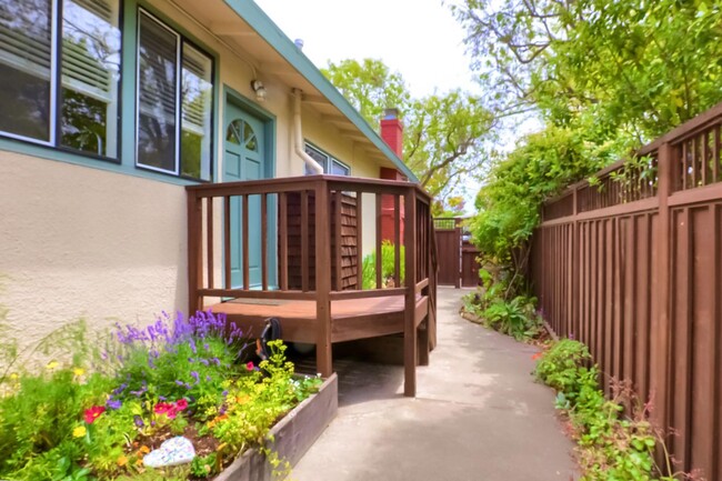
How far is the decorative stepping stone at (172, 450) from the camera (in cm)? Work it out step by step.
Edges: (142, 459), (195, 450)
Physical size ≈ 24.6 cm
Size in the image = √((195 - 142)² + (459 - 450)²) = 54 px
Focal length ≈ 400 px
Depth = focal length · physical size / size in the image = 400 · 24.6 / 54 = 182.2 cm
